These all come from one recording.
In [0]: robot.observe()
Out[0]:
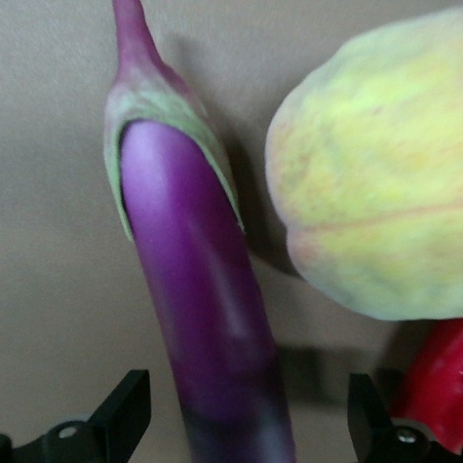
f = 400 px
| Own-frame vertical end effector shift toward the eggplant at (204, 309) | Up. |
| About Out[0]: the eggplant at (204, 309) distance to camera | 0.114 m. |
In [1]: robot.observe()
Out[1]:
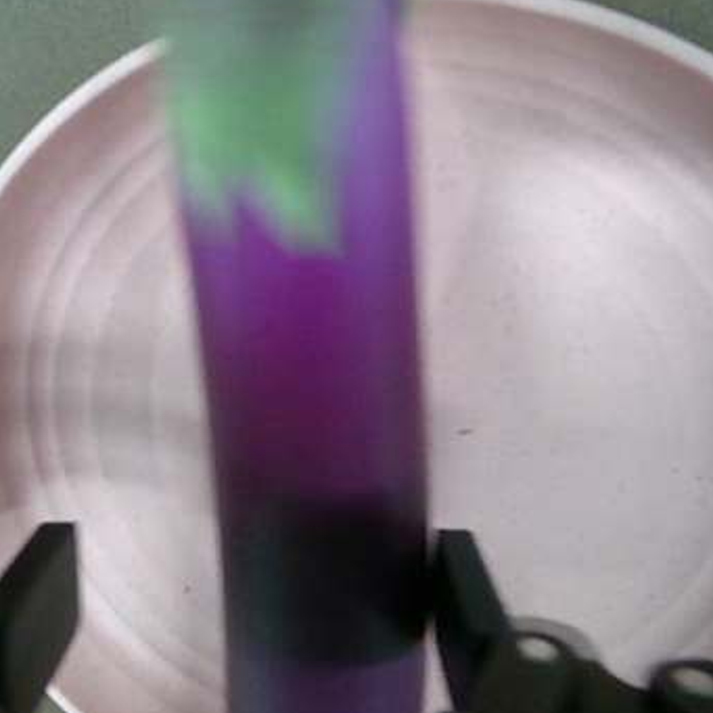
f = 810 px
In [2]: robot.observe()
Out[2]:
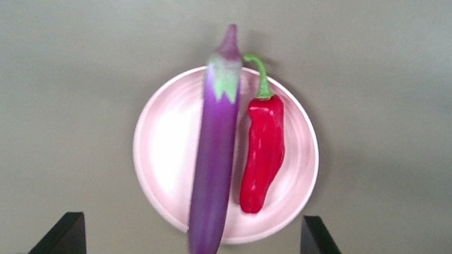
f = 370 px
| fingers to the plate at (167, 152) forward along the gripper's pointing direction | 0.255 m. |
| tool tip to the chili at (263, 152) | 0.212 m. |
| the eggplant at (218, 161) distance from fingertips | 0.197 m. |
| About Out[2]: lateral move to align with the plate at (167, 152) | 0.046 m left. |
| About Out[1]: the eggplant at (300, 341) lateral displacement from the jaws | 0.009 m right. |
